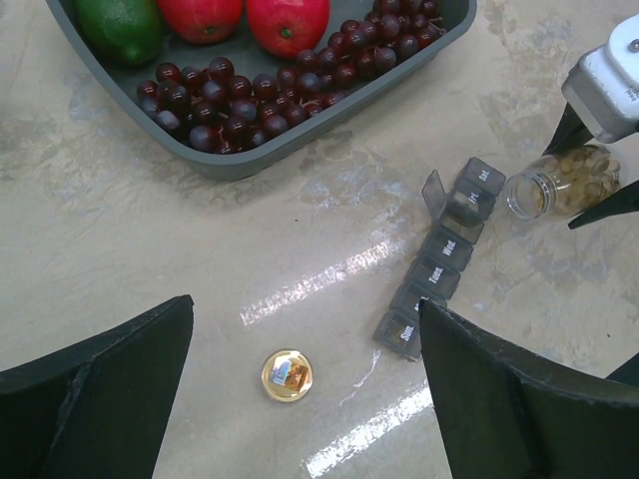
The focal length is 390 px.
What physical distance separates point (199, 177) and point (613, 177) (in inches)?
12.96

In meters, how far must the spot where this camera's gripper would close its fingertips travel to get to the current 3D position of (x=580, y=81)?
0.173

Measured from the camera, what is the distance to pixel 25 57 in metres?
0.348

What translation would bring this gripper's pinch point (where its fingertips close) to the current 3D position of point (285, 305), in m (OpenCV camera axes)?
(-0.025, 0.027, 0.167)

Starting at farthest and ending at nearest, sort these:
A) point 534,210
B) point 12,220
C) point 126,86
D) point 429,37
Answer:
point 429,37 → point 126,86 → point 12,220 → point 534,210

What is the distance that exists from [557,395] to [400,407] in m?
0.265

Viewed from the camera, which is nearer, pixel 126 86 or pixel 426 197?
pixel 426 197

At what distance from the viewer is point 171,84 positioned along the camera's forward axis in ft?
1.005

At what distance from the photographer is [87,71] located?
35.4cm

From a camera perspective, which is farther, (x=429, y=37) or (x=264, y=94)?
(x=429, y=37)

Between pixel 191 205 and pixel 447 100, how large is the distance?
0.287 meters

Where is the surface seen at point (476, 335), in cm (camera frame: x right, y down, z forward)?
(4.0, 2.5, 10.4)

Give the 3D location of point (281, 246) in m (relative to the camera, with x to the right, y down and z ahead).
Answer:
(-0.038, 0.004, 0.331)

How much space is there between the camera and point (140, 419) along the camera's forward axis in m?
0.104

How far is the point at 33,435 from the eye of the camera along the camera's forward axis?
0.215 feet

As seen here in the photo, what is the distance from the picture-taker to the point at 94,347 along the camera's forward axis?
0.301ft

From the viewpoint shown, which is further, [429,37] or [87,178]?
[429,37]

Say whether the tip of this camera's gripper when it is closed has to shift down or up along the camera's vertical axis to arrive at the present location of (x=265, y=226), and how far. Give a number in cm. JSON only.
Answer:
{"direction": "up", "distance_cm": 3.9}

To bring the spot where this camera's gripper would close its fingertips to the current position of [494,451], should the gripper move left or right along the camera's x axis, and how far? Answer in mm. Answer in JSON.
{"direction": "right", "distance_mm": 45}

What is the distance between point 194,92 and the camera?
319mm

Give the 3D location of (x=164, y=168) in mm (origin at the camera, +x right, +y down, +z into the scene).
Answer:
(-140, -65, 336)

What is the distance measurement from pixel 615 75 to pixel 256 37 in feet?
0.955

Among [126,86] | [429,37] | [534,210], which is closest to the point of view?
[534,210]

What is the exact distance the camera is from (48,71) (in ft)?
1.139

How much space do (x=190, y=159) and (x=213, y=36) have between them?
6.24 inches

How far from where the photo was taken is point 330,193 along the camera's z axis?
0.356 m

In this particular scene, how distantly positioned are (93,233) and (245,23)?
25.3cm
